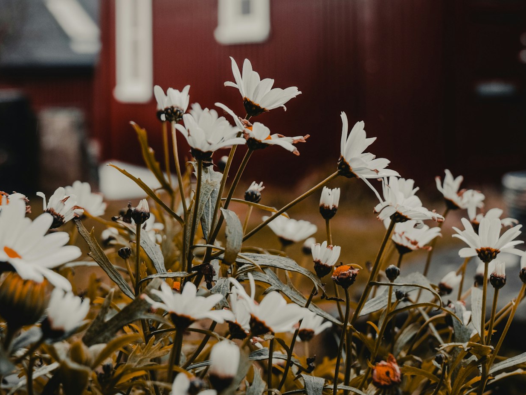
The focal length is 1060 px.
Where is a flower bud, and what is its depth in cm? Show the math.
Pixel: (21, 300)
Edge pixels: (4, 279), (38, 320)
Span in pixels = √((38 - 4)² + (320 - 279)²) = 53 px
Real span ≈ 2.5 cm
Depth = focal length · real span / span in pixels = 1060 · 2.5 / 53 = 50.0 cm
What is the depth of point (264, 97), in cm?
64.3
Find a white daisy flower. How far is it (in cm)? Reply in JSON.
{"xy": [27, 244], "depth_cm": 52.8}
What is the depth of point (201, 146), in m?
0.600
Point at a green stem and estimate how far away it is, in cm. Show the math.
Pixel: (373, 270)
Edge pixels: (352, 323), (393, 220)
Span in pixels = √((393 - 352)² + (323 - 220)²) = 111 px
Real span ≈ 6.8 cm
Depth = focal length · real span / span in pixels = 1060 · 6.8 / 111 = 64.9 cm
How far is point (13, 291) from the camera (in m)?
0.505
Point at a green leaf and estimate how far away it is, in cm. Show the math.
Pixel: (103, 259)
Edge pixels: (74, 219), (132, 298)
Span in pixels = √((132 - 74)² + (298 - 219)²) = 98 px
Real span ≈ 5.7 cm
Depth = focal length · real span / span in pixels = 1060 · 5.7 / 98 = 61.7 cm
